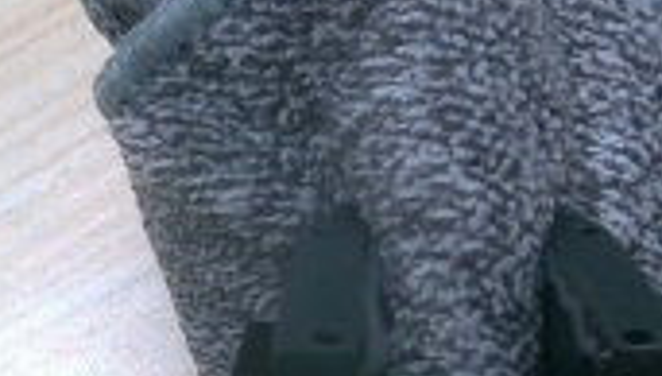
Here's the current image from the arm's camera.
### what depth is the surface at column 67, row 176 at
Give it in centimeters.
17.5

### depth of the surface at column 71, row 207
Give it in centimeters.
17.3

### Along the viewing direction, how far away is the grey terry cloth at column 420, row 52? Give it in centimeters.
8.6

### How much distance separates the camera from the surface at column 210, row 129? Give it in centimeters.
9.2

### If I'm looking through this camera, how far away is the surface at column 489, row 56? Give it in centimeters.
8.7

